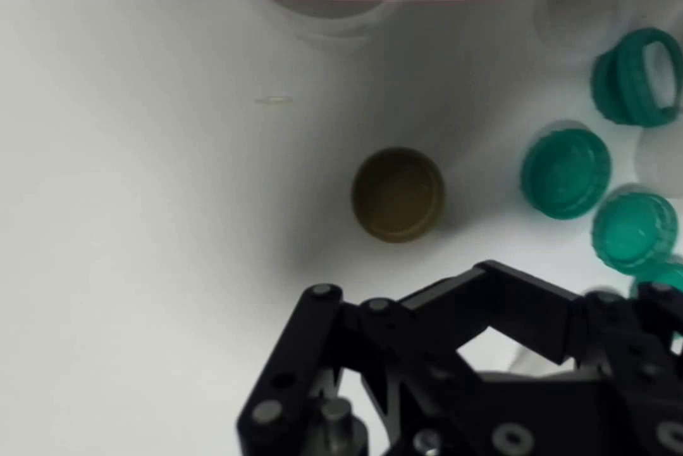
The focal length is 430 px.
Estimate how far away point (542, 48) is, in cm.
18.6
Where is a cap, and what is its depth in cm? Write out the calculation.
Location: (397, 194)
Edge pixels: (398, 147), (398, 242)
Apparent size = 242 - 147 = 95 px
True size ≈ 4.1 cm
Depth = focal length · true size / apparent size = 430 · 4.1 / 95 = 18.6 cm
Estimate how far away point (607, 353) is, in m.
0.09
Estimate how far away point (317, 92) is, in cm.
17.4
